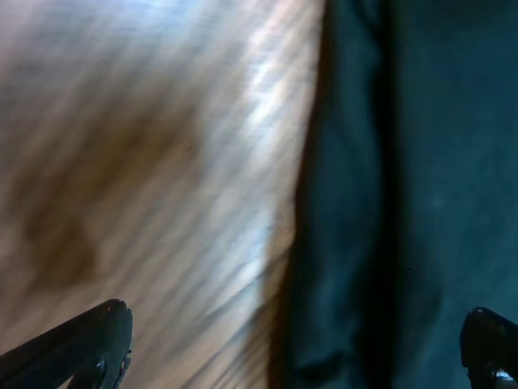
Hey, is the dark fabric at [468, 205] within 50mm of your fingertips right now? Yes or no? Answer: no
